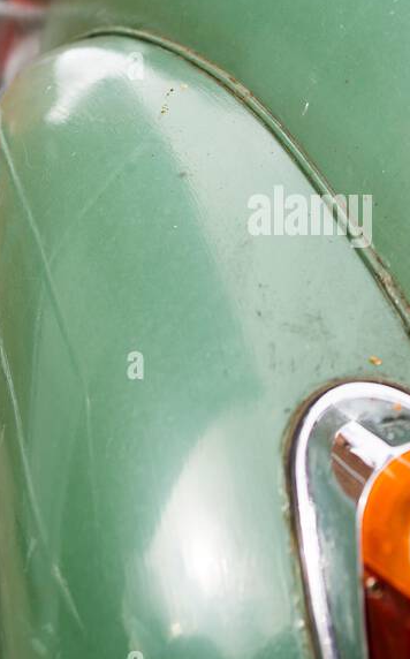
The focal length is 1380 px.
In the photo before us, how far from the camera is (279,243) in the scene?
1530 millimetres

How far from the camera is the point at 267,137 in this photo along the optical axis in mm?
1673

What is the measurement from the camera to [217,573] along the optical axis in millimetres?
1307

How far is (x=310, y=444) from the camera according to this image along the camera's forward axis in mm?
1348

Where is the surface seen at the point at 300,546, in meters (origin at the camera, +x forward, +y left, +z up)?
(1.30, -0.09, -0.20)

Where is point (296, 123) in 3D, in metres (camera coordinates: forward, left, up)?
(1.68, -0.11, 0.25)

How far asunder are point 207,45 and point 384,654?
95 cm

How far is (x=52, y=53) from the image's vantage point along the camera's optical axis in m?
2.09

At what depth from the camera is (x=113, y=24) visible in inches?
85.6

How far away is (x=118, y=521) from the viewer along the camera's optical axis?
53.8 inches

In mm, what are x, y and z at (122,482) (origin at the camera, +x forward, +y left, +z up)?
(1381, 81, -151)

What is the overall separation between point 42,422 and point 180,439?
7.1 inches

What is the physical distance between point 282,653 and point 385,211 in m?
0.52

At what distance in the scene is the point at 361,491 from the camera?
1256 mm

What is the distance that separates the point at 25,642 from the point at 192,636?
0.20 m

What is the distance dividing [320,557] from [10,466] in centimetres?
39

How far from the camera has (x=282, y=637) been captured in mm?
1278

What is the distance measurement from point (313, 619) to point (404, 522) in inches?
5.7
